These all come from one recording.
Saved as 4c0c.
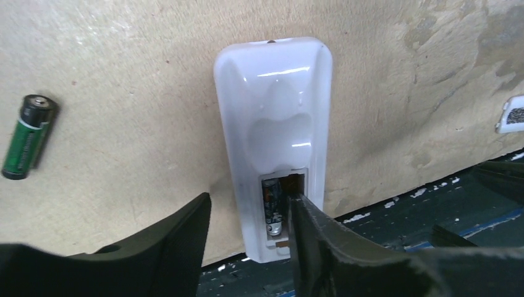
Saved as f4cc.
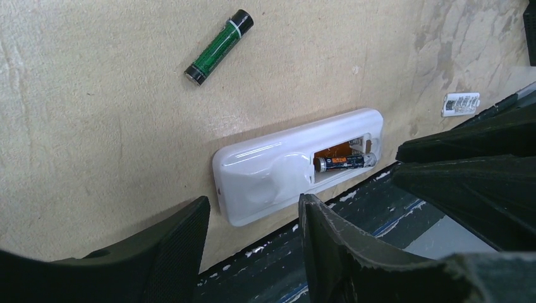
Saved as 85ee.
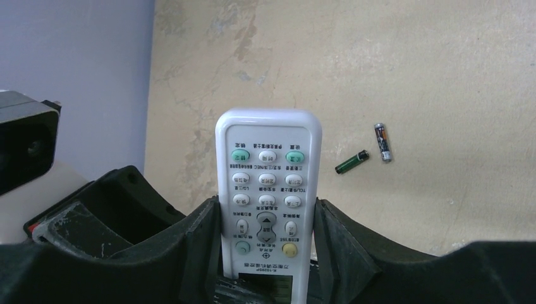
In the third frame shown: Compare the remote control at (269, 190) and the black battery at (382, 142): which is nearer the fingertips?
The remote control.
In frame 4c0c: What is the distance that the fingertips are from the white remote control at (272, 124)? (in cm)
5.1 cm.
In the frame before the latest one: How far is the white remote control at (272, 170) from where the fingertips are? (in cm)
1.8 cm.
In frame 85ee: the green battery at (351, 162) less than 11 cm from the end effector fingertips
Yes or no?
No.
